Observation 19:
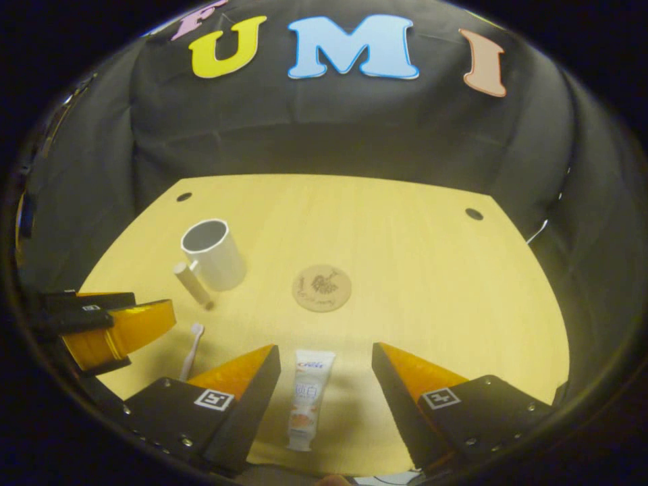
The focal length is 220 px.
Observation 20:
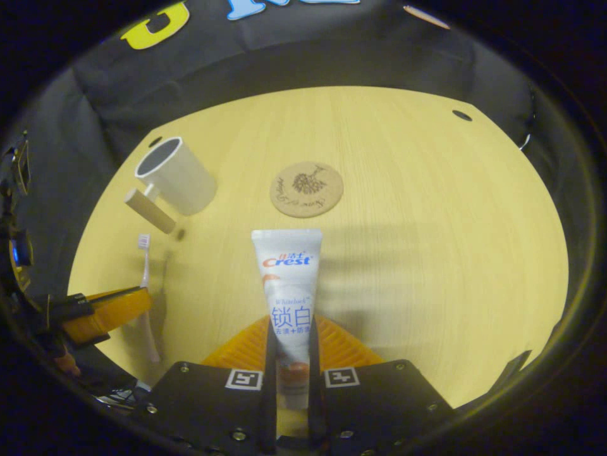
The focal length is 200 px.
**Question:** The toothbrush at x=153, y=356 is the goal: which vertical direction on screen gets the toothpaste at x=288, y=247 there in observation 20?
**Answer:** down

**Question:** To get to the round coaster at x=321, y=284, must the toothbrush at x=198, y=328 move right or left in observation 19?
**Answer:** right

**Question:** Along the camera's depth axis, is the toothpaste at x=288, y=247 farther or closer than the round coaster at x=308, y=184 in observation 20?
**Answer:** closer

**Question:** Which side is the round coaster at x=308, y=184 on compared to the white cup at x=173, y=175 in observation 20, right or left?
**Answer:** right

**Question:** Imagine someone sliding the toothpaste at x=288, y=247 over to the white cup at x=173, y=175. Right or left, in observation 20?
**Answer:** left

